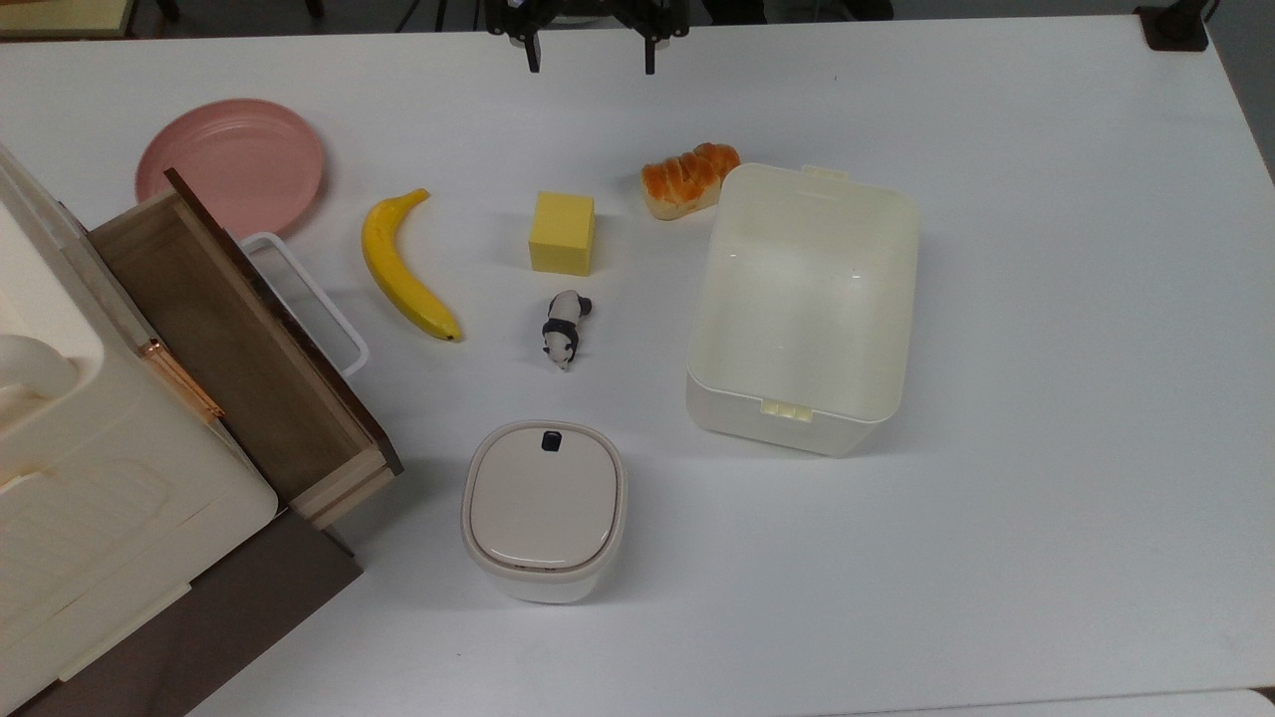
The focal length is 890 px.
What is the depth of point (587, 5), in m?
0.647
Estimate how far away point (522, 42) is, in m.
0.693
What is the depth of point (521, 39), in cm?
68.2
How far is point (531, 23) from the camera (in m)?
0.659
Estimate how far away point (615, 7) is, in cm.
64.0
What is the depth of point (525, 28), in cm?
67.1
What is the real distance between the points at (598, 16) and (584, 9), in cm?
1.2
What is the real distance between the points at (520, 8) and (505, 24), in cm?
1.8
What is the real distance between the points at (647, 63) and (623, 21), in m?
0.055
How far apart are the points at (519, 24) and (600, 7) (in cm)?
6.9
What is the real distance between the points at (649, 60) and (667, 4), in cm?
6.2
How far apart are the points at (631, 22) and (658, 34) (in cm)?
2.7
